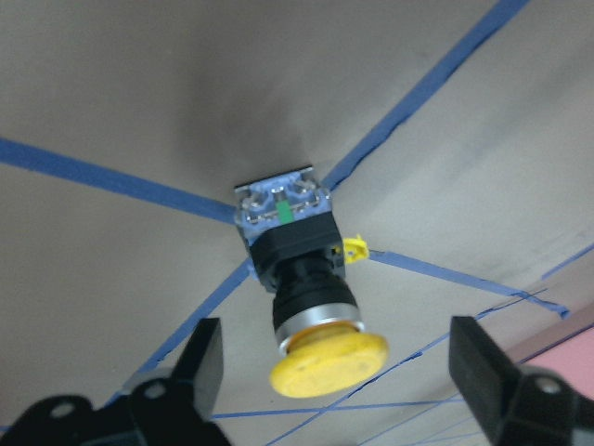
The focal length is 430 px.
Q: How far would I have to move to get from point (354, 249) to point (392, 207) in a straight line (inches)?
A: 1.3in.
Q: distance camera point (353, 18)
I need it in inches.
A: 5.1in.
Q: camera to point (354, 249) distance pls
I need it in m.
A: 0.192m.
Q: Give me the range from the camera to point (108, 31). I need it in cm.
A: 11.3cm.
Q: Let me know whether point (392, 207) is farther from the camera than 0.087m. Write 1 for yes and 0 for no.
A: 1
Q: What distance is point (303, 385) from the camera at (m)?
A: 0.136m.
